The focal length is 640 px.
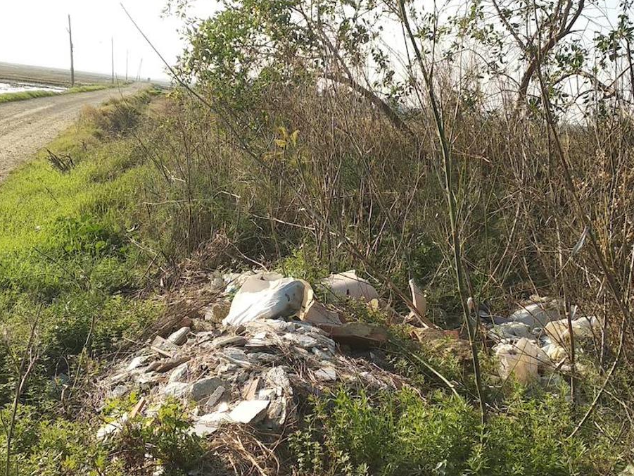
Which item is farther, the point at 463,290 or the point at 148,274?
the point at 148,274

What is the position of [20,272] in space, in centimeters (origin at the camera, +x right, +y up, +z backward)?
(-247, -29, -523)

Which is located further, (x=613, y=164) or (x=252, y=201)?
(x=252, y=201)

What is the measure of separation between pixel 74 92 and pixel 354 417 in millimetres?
39716

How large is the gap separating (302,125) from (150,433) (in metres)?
3.33

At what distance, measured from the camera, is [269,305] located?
3.93 metres

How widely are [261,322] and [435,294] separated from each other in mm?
1353

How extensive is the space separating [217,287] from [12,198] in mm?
4730

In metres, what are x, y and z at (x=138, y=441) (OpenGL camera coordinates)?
(-0.75, -0.86, -2.65)

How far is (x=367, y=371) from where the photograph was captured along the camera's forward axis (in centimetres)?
334

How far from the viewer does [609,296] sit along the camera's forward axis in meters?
2.92

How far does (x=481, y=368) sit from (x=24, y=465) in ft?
7.21

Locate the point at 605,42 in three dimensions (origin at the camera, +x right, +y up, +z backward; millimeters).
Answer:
(2116, 1433, -4757)

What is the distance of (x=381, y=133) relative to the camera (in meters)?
5.46

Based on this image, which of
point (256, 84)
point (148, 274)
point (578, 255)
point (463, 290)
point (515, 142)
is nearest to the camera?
point (463, 290)

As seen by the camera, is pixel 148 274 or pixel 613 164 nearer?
pixel 613 164

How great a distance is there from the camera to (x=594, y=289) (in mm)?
2991

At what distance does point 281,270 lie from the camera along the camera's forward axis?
15.8ft

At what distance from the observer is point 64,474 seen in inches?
103

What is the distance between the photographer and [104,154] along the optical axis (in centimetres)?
1070

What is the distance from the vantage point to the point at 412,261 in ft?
15.6

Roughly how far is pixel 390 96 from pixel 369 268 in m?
2.19

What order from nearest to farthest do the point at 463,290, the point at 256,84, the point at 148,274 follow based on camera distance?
1. the point at 463,290
2. the point at 148,274
3. the point at 256,84
